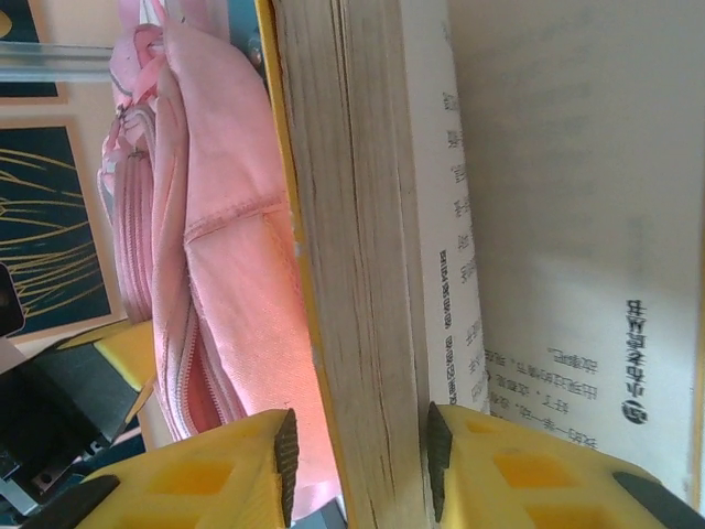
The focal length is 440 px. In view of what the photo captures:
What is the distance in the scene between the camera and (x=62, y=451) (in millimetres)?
234

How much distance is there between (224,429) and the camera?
79 mm

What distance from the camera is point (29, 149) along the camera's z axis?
655 millimetres

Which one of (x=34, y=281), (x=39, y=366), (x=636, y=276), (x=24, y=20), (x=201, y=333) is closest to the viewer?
(x=636, y=276)

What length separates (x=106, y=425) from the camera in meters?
0.242

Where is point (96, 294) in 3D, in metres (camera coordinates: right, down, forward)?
(-0.416, 0.042, 0.702)

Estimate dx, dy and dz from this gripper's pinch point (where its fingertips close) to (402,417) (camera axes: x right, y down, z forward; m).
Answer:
(0.008, -0.005, -0.006)

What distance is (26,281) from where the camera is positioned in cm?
65.8

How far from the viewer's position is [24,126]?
2.137 ft

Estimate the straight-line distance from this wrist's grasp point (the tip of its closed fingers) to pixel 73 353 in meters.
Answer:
0.205

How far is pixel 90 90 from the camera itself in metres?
0.690

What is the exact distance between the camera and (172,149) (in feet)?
0.643

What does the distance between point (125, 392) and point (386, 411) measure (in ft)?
0.675

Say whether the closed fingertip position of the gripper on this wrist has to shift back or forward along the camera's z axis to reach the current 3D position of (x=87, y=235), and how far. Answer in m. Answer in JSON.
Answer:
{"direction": "forward", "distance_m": 0.601}

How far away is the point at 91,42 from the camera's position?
637 millimetres

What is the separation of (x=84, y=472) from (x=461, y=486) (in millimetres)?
251

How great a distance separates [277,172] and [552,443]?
0.149 m

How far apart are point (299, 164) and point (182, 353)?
0.470 feet

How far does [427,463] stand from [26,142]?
2.596 ft

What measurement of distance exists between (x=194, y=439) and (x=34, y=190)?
0.758 m

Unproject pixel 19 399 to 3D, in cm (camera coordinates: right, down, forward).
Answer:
(-17.5, 6.9, 22.7)

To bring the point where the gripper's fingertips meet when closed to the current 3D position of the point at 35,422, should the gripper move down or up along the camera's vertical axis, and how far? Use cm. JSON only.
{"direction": "down", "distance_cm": 4.7}

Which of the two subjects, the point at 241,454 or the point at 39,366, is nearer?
the point at 241,454

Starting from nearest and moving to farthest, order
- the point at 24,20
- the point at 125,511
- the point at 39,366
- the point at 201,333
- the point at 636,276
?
the point at 125,511 → the point at 636,276 → the point at 201,333 → the point at 39,366 → the point at 24,20

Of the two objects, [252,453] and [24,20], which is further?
[24,20]

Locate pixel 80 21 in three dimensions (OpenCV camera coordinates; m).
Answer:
(-0.365, -0.333, 0.580)
